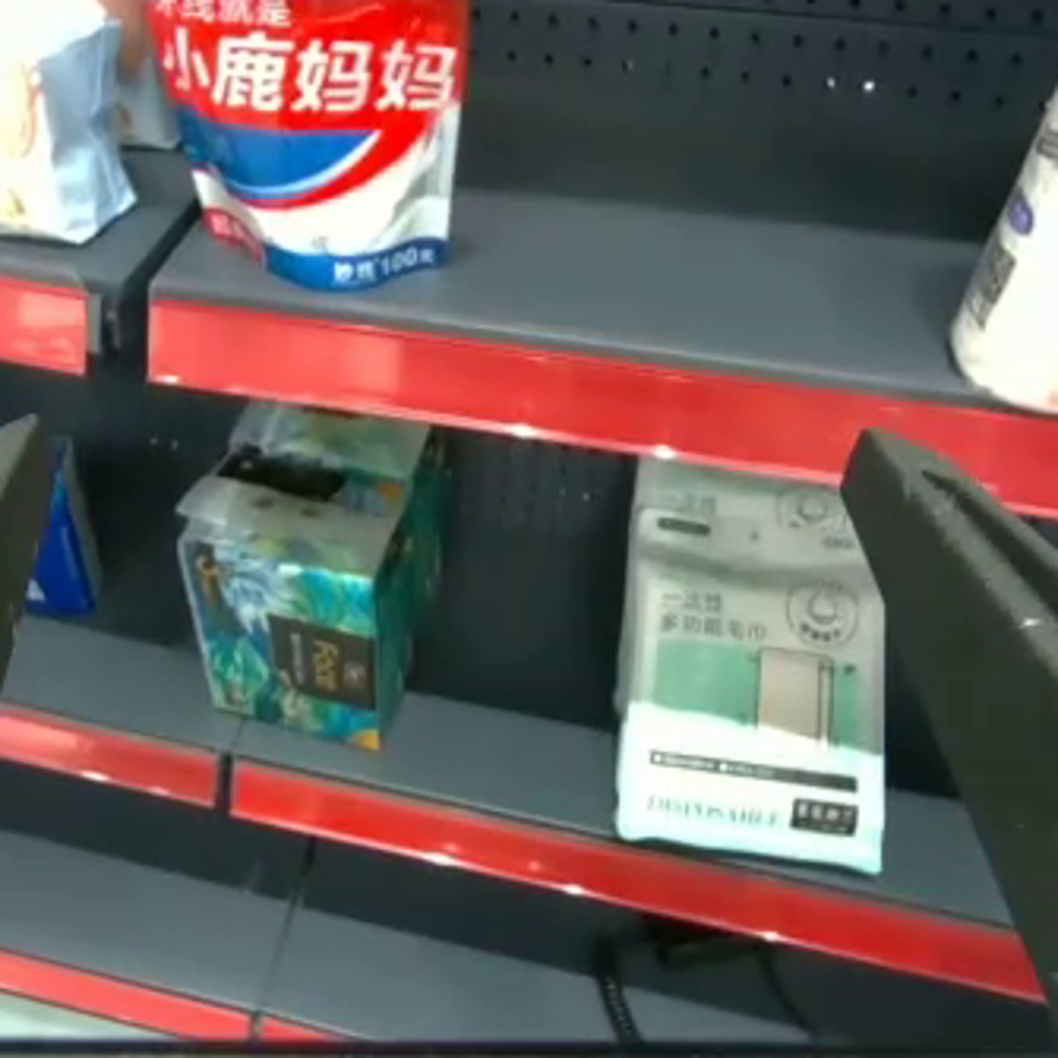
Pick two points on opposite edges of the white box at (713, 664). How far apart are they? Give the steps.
Physical size ≈ 17.6 cm
Edges: (620, 661), (882, 670)
Size in pixels = √((882 - 620)² + (670 - 661)²) = 262 px
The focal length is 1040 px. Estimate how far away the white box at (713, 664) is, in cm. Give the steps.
Distance from the camera = focal length × physical size / size in pixels = 1040 × 17.6 / 262 = 69.9 cm
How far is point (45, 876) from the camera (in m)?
1.001
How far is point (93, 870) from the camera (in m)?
1.010
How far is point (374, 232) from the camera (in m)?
0.475
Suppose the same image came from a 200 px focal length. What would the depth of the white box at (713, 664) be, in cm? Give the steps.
Distance from the camera = focal length × physical size / size in pixels = 200 × 17.6 / 262 = 13.4 cm
